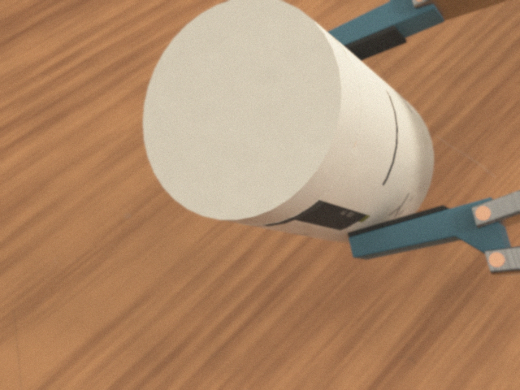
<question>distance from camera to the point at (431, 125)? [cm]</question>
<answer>49.6</answer>
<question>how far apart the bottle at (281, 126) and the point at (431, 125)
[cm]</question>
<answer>32.9</answer>
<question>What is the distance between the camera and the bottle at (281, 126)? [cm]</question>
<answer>18.9</answer>
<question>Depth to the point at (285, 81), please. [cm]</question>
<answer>19.1</answer>
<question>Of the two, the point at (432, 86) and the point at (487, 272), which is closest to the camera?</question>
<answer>point at (487, 272)</answer>
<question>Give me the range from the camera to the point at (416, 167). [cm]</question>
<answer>24.7</answer>
